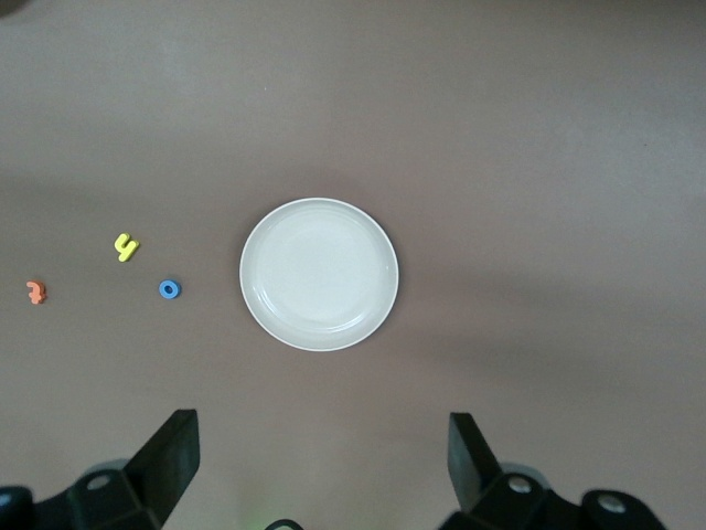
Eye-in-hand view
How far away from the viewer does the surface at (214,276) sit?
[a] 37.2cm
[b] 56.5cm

[b] 56.5cm

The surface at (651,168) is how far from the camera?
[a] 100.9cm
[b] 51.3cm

[b] 51.3cm

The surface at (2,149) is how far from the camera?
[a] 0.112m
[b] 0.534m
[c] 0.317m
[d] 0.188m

[b] 0.534m

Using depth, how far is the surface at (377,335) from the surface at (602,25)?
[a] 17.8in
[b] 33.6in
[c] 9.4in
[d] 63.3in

[a] 17.8in

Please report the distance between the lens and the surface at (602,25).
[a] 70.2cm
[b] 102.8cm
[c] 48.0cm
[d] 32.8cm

[c] 48.0cm

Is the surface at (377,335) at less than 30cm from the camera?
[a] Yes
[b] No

[b] No

